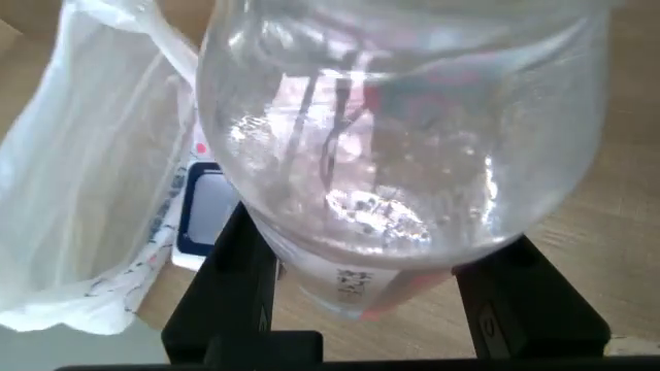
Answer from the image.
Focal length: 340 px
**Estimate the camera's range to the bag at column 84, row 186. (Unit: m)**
Roughly 0.380 meters.

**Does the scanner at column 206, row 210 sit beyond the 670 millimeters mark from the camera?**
Nope.

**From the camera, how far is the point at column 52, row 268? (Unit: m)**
The point at column 52, row 268 sits about 0.362 meters away.

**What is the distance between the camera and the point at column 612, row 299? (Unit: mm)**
Close to 243 millimeters.

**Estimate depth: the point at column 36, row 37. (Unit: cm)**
70.5 centimeters from the camera.

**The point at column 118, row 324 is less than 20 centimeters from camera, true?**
Nope.

